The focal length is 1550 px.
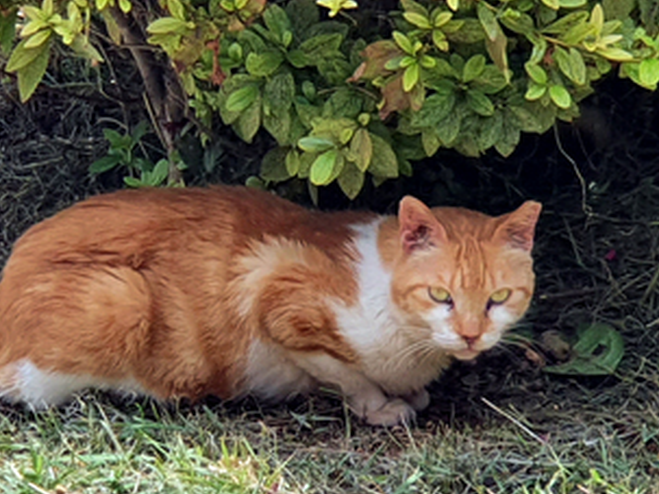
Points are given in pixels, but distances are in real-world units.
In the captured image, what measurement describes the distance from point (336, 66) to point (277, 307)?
2.18 feet

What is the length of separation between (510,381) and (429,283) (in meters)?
0.53

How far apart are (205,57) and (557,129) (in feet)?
4.00

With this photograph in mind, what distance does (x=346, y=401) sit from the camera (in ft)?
14.0

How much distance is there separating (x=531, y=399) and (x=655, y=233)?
0.71 m

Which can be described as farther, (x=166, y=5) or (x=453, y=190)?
(x=453, y=190)

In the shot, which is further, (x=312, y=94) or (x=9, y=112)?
(x=9, y=112)

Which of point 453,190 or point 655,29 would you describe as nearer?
point 655,29

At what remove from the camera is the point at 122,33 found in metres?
4.26

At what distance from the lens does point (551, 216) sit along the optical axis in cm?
476

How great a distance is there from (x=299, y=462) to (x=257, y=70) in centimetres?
99

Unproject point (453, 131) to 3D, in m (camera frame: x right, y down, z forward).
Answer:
(0.31, -0.28, 3.81)

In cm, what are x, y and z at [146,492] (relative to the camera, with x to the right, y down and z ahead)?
(-43, 57, 365)

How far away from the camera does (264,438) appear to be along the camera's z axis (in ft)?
13.0

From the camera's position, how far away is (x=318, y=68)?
13.2 ft

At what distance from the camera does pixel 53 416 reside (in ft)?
13.2

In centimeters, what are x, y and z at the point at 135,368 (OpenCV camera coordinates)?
(-51, 33, 418)

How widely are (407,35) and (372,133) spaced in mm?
345

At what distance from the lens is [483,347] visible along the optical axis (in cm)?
402

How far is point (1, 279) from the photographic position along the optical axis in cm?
436

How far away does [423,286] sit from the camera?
4010 millimetres
